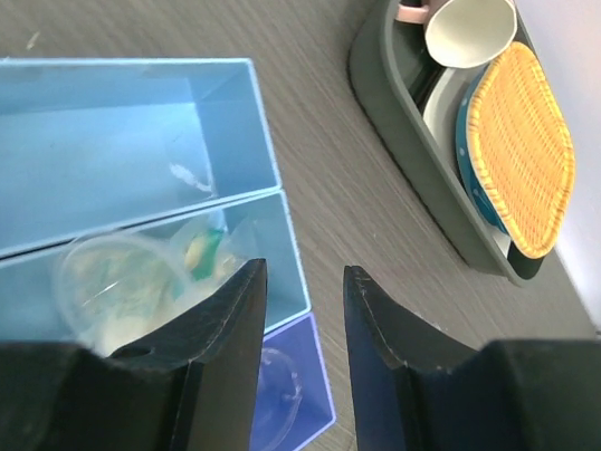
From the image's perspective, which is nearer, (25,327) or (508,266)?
(25,327)

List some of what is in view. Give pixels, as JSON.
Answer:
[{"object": "clear beaker", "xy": [108, 279]}]

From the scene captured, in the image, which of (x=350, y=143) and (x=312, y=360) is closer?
(x=312, y=360)

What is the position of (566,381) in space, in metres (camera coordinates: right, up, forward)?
(0.020, -0.012, 0.032)

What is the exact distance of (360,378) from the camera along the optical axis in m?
0.095

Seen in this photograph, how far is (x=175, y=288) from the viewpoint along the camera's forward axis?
0.925 feet

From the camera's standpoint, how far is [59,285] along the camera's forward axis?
0.241 meters

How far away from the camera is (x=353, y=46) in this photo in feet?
1.257

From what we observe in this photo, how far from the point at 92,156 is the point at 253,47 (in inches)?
5.85

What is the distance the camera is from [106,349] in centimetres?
25.4

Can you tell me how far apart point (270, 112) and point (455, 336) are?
323mm

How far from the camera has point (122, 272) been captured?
0.262m

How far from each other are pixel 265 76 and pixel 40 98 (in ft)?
0.540

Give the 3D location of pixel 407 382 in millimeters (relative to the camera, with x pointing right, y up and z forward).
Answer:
(12, -18, 51)

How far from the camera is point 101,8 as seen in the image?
0.856 ft

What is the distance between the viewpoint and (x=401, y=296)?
42.6 centimetres

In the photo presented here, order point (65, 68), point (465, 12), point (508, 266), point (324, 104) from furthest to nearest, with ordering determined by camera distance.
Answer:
point (508, 266)
point (465, 12)
point (324, 104)
point (65, 68)

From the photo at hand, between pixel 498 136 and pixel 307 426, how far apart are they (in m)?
0.341
